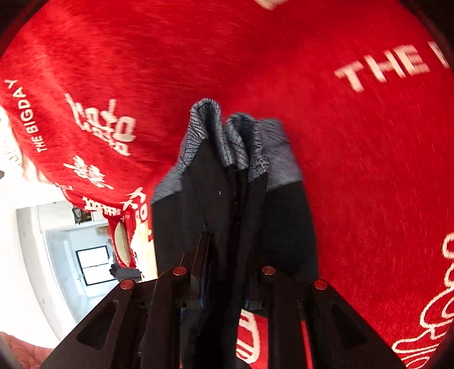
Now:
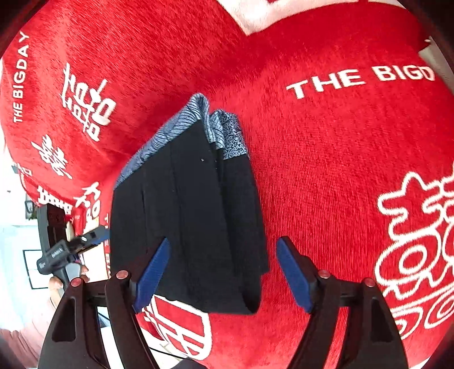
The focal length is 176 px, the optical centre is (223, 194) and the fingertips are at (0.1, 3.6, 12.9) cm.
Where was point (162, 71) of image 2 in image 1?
[174, 76]
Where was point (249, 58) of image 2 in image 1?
[278, 38]
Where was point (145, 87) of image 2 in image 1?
[159, 98]
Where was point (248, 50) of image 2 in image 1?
[275, 27]
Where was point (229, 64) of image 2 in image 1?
[255, 49]
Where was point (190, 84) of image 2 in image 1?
[213, 82]
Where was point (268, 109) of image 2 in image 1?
[317, 104]
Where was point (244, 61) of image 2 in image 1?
[273, 43]
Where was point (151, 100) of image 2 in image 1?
[172, 108]
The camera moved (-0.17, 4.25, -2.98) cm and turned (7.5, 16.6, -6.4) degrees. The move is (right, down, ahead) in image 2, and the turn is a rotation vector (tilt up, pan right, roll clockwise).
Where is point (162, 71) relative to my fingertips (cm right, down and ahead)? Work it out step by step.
Same point in image 1: (174, 76)
Lens distortion: too large to triangulate
Depth ~ 16.0 cm
Right of the camera ~ -7.1 cm
Down from the camera ~ -14.4 cm
From the fingertips = (right, down, depth) - fingertips = (-7.1, -14.4, 16.0) - (0.1, 3.6, 12.9) = (-7.2, -18.0, 3.1) cm
Is that point where the fingertips would close? no
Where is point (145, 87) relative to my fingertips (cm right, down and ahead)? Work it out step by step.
Same point in image 1: (159, 98)
Lens distortion: too large to triangulate
Depth ~ 17.9 cm
Right of the camera ~ -10.0 cm
Down from the camera ~ -13.7 cm
From the fingertips = (right, down, depth) - fingertips = (-10.0, -13.7, 17.9) - (0.1, 3.6, 12.9) = (-10.1, -17.3, 5.0) cm
Is that point where the fingertips would close? no
